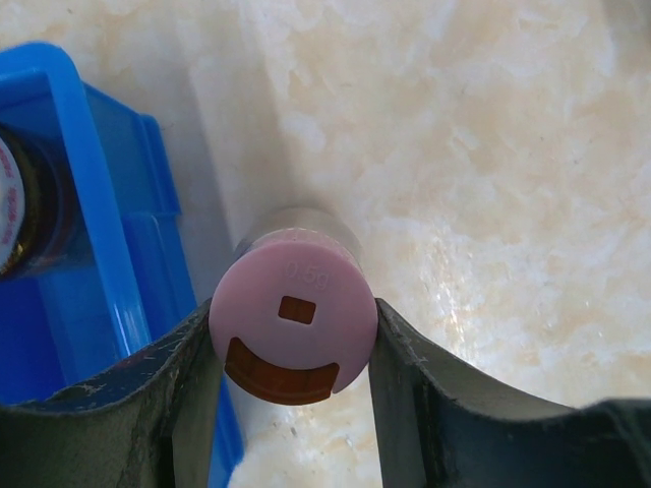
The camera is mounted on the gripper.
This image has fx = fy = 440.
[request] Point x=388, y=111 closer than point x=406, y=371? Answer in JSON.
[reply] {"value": false}
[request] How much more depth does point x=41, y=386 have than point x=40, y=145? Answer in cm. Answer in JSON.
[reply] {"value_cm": 5.3}
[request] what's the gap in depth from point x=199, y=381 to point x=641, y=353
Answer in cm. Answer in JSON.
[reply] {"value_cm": 12.8}
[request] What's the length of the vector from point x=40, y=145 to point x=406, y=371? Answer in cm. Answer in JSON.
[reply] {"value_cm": 15.4}
